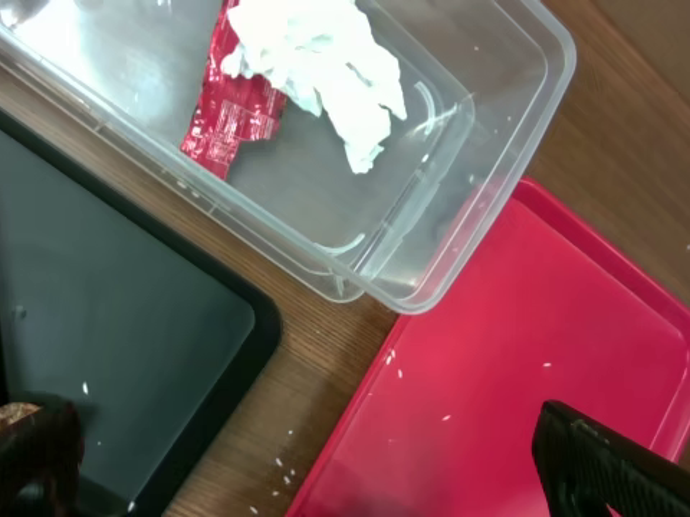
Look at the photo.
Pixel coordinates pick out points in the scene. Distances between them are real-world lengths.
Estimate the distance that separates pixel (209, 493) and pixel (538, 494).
approx. 0.267 m

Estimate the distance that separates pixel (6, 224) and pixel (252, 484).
approx. 0.229 m

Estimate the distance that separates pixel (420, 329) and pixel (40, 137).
approx. 0.282 m

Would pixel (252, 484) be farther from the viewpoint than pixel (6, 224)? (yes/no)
yes

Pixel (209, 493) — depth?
approx. 0.305 m

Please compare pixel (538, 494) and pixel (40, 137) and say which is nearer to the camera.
pixel (40, 137)

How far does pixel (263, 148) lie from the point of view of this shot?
approx. 0.309 m

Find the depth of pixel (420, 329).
approx. 0.353 m

